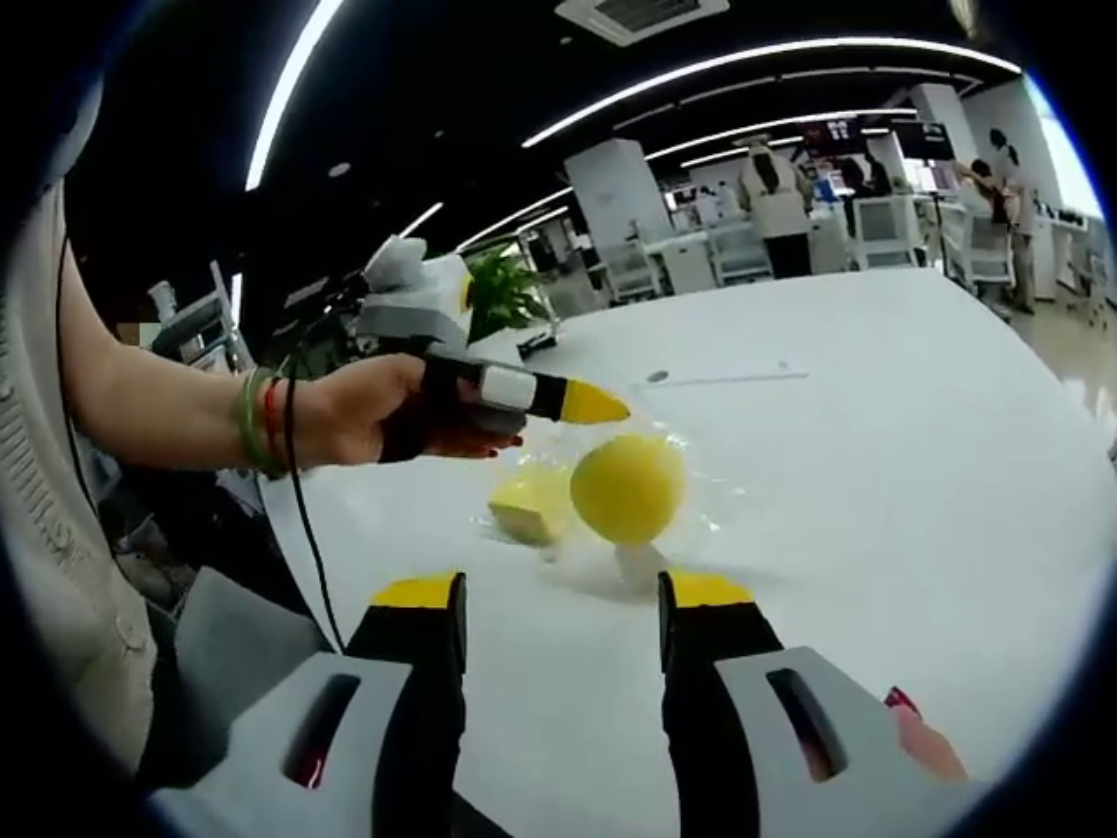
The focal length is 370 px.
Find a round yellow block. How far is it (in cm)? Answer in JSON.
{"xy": [625, 484], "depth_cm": 23.6}
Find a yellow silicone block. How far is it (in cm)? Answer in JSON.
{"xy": [529, 507], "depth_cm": 35.1}
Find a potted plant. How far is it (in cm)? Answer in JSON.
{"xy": [507, 304], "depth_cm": 81.8}
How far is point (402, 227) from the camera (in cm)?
464.3
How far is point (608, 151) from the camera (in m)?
4.513
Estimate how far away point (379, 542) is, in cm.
46.3
